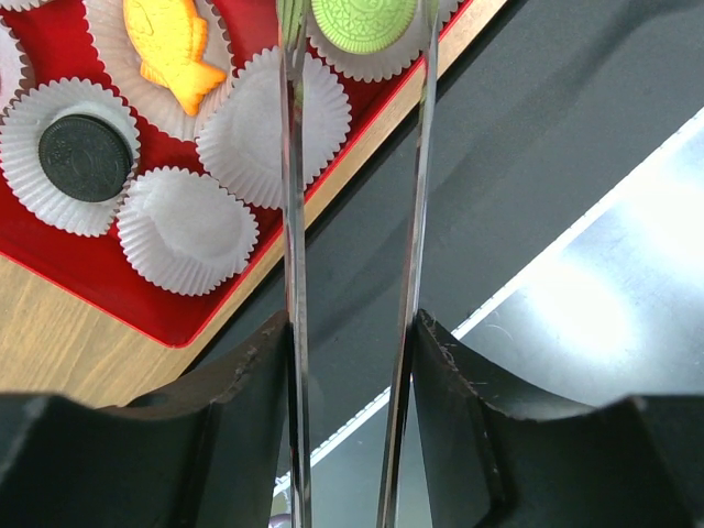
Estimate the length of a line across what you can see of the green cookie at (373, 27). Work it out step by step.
Physical span ≈ 4.2 cm
Endpoints: (319, 27), (407, 27)
Span in pixels = 407 − 319 = 88 px
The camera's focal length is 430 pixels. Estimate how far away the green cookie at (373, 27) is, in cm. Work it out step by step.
Distance = focal length × physical span / span in pixels = 430 × 4.2 / 88 = 20.5 cm
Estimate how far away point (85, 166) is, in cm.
23.1
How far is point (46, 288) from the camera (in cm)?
28.1
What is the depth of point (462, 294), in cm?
29.0
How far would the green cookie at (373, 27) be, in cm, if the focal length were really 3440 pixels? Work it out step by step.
Distance = focal length × physical span / span in pixels = 3440 × 4.2 / 88 = 164.2 cm
